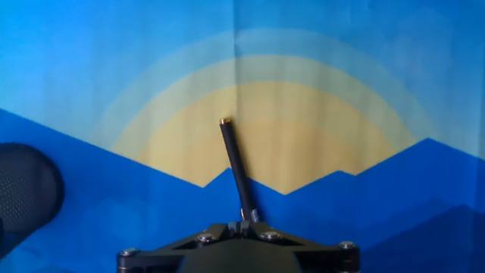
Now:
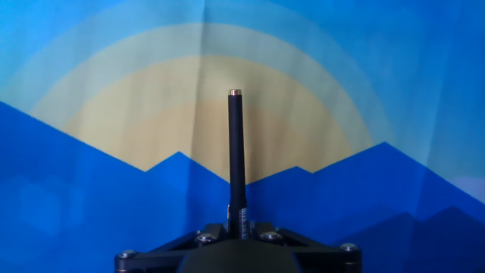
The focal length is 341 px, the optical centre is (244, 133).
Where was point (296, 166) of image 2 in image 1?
[338, 170]
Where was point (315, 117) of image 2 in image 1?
[350, 123]
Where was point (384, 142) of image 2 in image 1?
[427, 138]
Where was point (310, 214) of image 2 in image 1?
[357, 214]
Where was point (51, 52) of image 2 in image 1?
[120, 101]
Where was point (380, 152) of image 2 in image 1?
[424, 148]
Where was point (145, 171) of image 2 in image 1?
[202, 186]
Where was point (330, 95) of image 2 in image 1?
[362, 101]
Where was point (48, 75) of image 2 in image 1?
[120, 119]
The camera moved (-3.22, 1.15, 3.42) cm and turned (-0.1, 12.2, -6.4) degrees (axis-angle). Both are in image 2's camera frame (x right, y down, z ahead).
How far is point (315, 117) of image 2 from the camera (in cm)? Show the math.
In image 1: (350, 123)
Lens distortion: small
Without the rotation = (350, 123) rotated by (0.1, -12.2, 6.4) degrees = (275, 130)
Disparity in x = 275 − 315 = -40 px
Pixels from centre = 275 − 244 = 31 px
Depth = (focal length × move right − pixels from centre × move ahead) / disparity = (341 × (-3.22) − 31 × 3.42) / (-40) = (-1098.02 − 106.02) / (-40) = -1204.04 / (-40) = 30.1 cm
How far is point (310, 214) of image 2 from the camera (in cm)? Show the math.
In image 1: (357, 214)
Lens distortion: small
Without the rotation = (357, 214) rotated by (0.1, -12.2, 6.4) degrees = (272, 218)
Disparity in x = 272 − 310 = -38 px
Pixels from centre = 272 − 244 = 28 px
Depth = (focal length × move right − pixels from centre × move ahead) / disparity = (341 × (-3.22) − 28 × 3.42) / (-38) = (-1098.02 − 95.76) / (-38) = -1193.78 / (-38) = 31.4 cm
